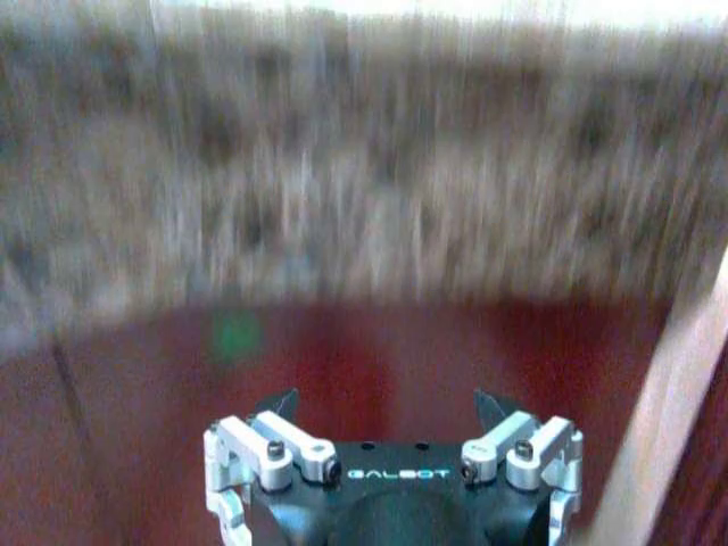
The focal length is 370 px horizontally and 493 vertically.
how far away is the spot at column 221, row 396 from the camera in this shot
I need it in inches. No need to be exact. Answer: 18 in, roughly.
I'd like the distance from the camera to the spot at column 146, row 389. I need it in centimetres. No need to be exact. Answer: Close to 43 cm.
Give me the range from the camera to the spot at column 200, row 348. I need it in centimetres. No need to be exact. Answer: The camera is 43 cm from the spot at column 200, row 348.
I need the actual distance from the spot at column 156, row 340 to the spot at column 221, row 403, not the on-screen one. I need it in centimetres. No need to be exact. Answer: It's about 10 cm.
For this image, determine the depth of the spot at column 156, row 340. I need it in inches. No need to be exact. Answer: Around 16 in.
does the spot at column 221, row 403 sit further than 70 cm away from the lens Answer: No
